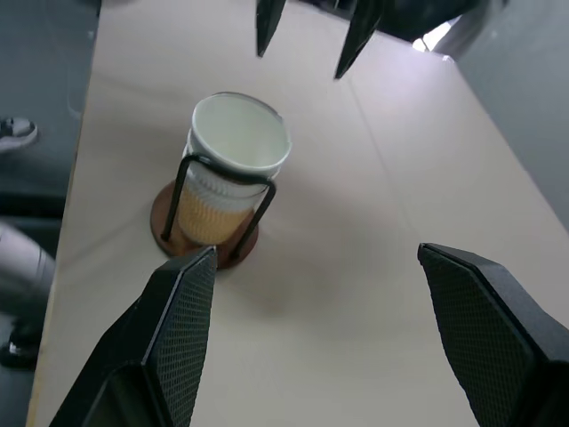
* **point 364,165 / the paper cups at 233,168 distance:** 30 cm
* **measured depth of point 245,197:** 25 cm
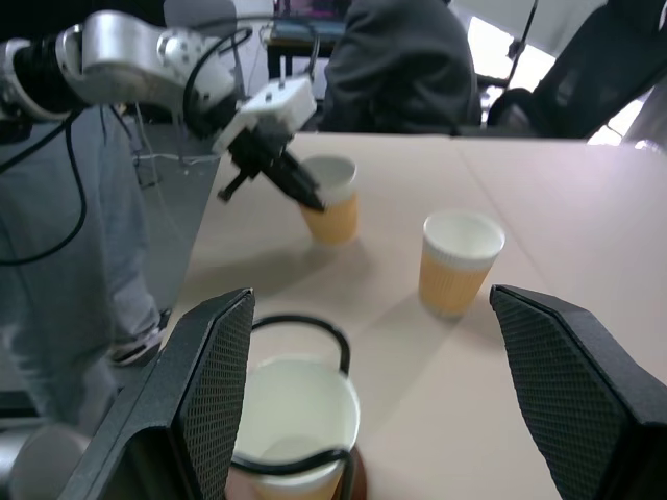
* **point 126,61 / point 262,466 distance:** 31 cm
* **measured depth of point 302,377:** 24 cm
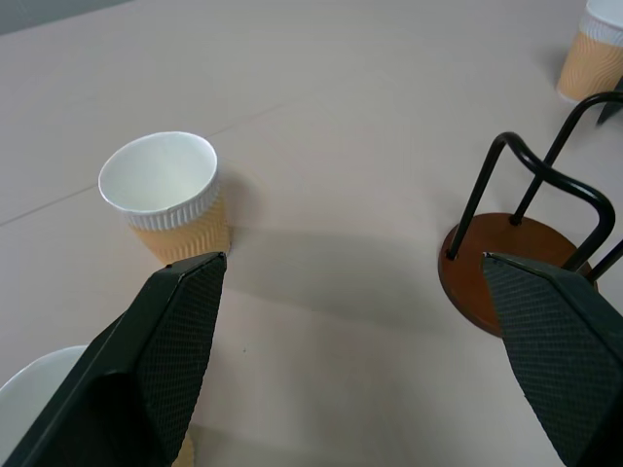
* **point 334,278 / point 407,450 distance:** 12 cm
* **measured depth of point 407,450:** 21 cm
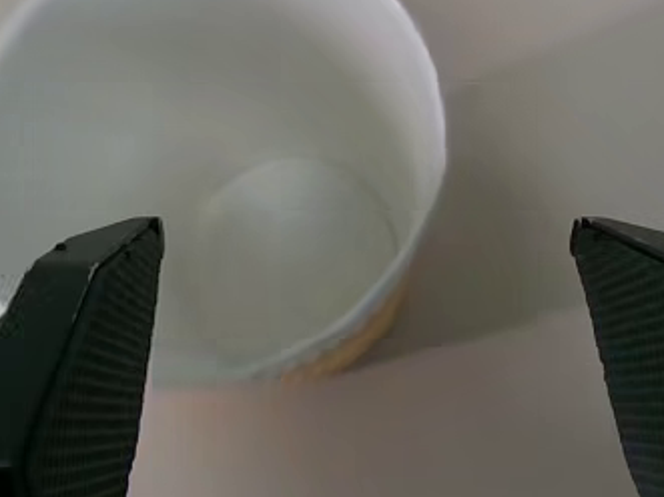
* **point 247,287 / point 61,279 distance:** 11 cm
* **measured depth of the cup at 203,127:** 16 cm
